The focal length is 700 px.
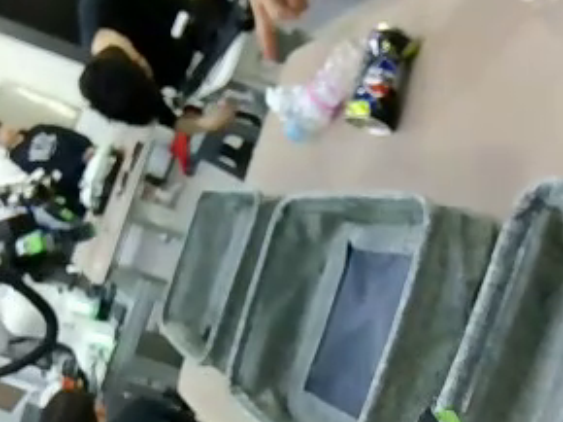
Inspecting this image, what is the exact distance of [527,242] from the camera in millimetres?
417

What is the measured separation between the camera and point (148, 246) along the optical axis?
2.474 metres

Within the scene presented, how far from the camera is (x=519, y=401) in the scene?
1.379 feet

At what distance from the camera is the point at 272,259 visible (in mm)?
743

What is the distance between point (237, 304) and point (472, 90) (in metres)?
0.350

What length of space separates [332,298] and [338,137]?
0.793ft

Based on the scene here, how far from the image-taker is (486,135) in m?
0.597

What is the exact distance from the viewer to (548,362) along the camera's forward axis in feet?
1.377

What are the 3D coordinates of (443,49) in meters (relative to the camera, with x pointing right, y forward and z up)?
(0.170, 0.717, 0.168)

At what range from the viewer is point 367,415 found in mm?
471

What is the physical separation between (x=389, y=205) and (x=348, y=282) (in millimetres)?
159

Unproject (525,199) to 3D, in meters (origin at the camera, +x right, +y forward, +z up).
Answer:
(0.147, 0.412, 0.008)

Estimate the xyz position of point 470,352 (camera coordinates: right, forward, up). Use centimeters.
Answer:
(11.3, 40.5, -8.2)

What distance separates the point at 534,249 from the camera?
0.417 m

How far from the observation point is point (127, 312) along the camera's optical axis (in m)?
2.414

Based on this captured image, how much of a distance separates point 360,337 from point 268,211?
213 millimetres

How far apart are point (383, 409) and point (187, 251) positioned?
63.1 centimetres
